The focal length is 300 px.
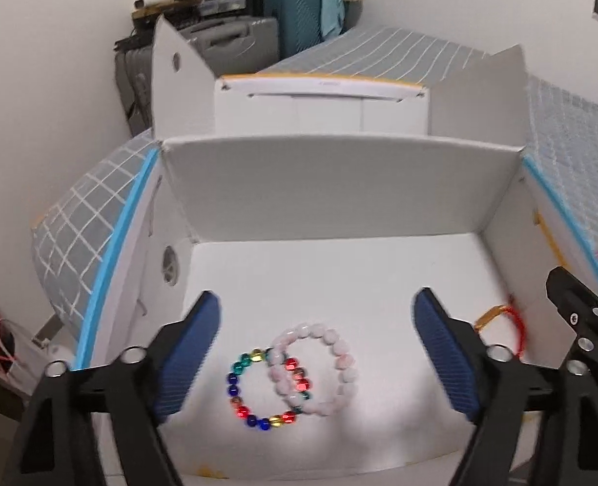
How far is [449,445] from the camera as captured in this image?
175 mm

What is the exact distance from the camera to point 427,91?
16.48 inches

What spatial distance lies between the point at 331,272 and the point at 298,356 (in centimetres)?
8.8

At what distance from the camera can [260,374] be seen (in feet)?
0.723

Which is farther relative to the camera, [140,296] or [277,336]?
[277,336]

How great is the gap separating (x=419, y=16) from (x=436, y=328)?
1.298 metres

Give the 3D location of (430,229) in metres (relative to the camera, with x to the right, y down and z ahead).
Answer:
(0.141, -0.013, 0.302)

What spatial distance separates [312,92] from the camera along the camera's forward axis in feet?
1.348

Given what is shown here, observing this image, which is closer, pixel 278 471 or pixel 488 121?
pixel 278 471

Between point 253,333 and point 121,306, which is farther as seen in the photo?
point 253,333

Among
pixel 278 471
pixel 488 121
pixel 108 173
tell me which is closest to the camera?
pixel 278 471

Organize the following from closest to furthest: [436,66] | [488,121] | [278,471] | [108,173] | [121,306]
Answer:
[121,306] → [278,471] → [488,121] → [108,173] → [436,66]

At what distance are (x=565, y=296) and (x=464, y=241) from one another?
8.47 inches

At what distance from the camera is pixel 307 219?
0.923 ft

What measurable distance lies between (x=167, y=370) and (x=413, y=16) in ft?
4.404

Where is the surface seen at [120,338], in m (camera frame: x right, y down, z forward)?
(-0.103, 0.057, 0.145)

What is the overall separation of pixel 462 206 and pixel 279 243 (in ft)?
0.629

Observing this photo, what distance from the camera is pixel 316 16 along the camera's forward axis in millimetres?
825

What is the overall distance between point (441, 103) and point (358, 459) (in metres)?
0.463

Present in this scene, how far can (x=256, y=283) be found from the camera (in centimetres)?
27.3

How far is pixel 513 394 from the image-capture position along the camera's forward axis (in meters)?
0.052

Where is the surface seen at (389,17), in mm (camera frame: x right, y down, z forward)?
(369, -933, 951)

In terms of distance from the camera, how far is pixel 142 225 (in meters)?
0.183
